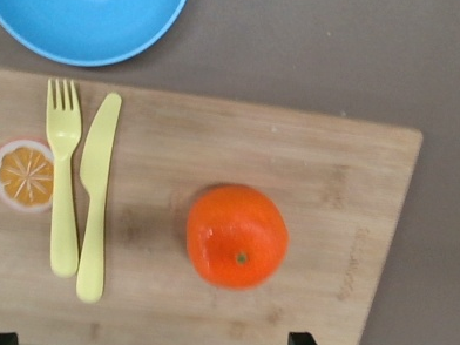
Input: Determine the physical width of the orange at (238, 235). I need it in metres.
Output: Somewhere near 0.073 metres.
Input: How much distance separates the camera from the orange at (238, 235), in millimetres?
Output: That's 310 millimetres.
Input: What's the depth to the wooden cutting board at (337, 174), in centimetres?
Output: 35.4 centimetres or so.
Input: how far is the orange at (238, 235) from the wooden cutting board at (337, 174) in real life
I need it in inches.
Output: I get 4.0 inches.
